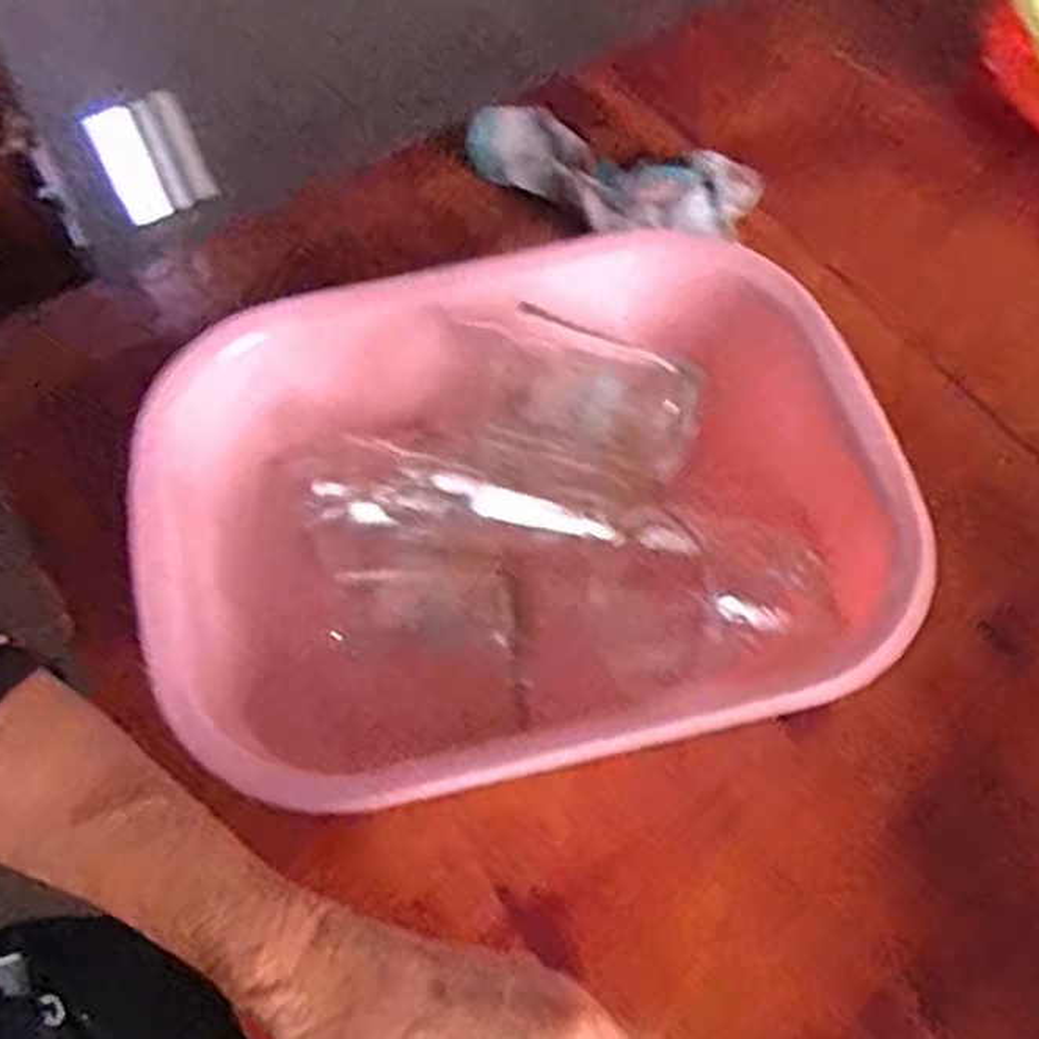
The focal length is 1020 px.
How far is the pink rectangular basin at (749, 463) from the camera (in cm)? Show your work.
Endpoints: (133, 608), (901, 442)
Physical size ≈ 35.6 cm
Size in the image = √((901 − 133)² + (608 − 442)²) = 786 px
Depth = focal length × physical size ÷ size in the image = 1020 × 35.6 ÷ 786 = 46.2 cm
